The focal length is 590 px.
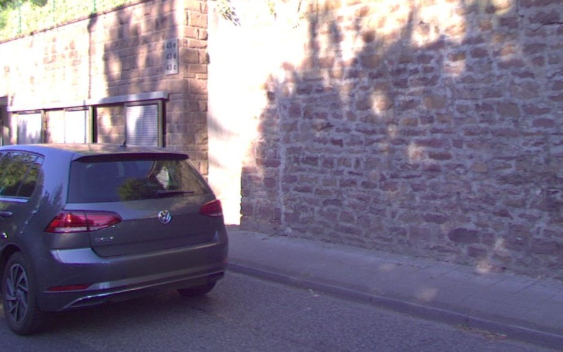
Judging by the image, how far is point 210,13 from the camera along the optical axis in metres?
10.5

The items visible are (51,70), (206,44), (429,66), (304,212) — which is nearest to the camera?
(429,66)

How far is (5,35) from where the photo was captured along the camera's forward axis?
18371 mm

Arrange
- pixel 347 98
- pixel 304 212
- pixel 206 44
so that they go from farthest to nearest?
pixel 206 44
pixel 304 212
pixel 347 98

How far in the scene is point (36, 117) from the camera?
14.4 m

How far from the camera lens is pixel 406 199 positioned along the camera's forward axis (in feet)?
22.5

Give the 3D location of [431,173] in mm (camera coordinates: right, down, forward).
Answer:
(1688, -26, 6534)

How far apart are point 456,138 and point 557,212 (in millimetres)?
1278

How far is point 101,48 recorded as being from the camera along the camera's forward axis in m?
12.2

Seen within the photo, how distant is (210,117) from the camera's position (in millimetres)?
10637

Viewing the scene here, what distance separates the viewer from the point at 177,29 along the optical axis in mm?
10201

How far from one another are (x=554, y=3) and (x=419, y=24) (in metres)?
1.54

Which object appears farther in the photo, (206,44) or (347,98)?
(206,44)

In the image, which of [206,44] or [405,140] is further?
[206,44]

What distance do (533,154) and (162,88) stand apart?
6920 millimetres

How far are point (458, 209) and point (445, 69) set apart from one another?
1.49 meters

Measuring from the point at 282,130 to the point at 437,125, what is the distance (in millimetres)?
2534

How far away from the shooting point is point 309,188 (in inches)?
315

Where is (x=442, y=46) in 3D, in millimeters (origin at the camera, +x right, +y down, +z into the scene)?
(1757, -1372, 6231)

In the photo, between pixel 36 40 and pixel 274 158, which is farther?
pixel 36 40

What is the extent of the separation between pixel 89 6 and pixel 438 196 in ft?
36.5

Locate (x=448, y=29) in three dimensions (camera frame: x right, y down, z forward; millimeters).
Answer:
(1805, -1530, 6154)

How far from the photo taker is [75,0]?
15.2 m
